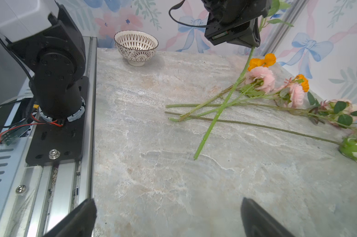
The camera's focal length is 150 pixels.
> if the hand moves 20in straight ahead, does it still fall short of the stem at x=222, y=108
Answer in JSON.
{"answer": false}
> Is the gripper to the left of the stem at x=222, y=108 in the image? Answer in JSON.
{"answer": true}
